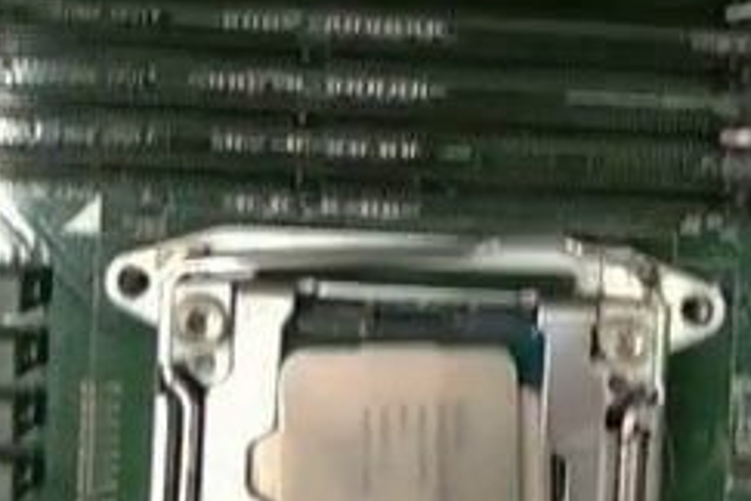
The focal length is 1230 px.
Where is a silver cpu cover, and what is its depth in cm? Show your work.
Location: (384, 403)
Opposite edges: (156, 445), (656, 467)
Apparent span = sqrt((656 - 156)**2 + (467 - 445)**2) = 500 px
Actual span ~ 8.2 cm
Depth = focal length * actual span / apparent span = 1230 * 8.2 / 500 = 20.2 cm
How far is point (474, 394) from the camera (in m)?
0.197
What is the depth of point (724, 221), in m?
0.205
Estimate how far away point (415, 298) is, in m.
0.201
